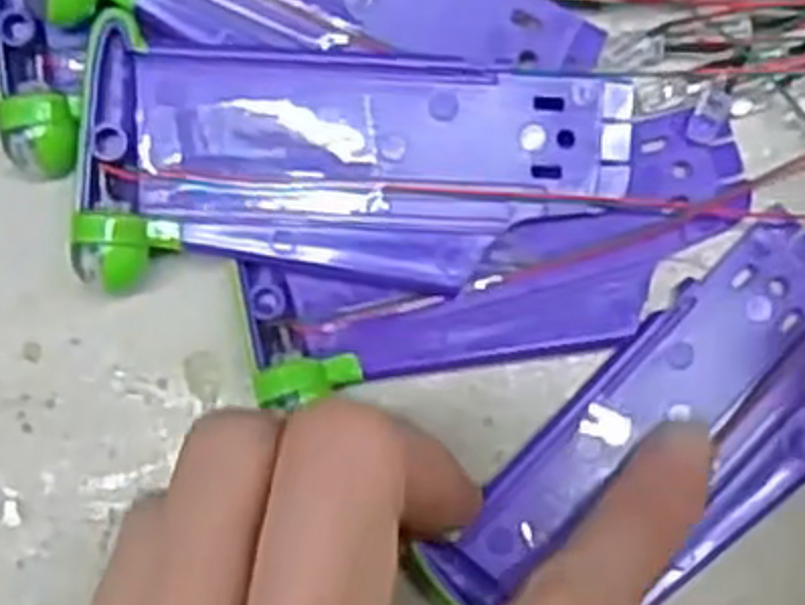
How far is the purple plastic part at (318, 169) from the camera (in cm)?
21.7
